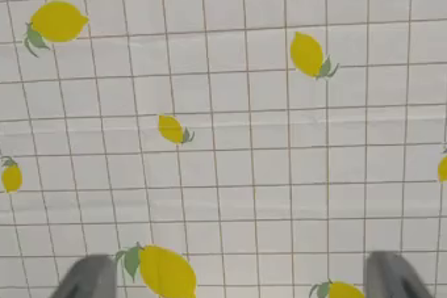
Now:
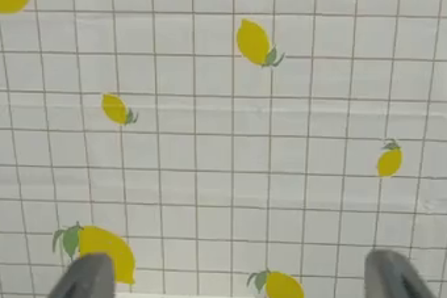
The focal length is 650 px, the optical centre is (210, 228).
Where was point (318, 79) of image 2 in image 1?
[374, 87]
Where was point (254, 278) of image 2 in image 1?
[316, 290]
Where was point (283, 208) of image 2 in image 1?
[343, 217]
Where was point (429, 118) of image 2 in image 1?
out of view
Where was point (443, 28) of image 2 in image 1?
out of view
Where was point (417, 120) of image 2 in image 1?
out of view
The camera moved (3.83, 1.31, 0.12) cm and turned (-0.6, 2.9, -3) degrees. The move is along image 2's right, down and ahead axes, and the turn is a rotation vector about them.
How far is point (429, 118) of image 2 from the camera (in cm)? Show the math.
In image 1: out of view, so can't triangulate
Estimated depth ~ 82.7 cm
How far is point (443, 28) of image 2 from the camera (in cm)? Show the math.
In image 1: out of view, so can't triangulate
Estimated depth ~ 78.4 cm
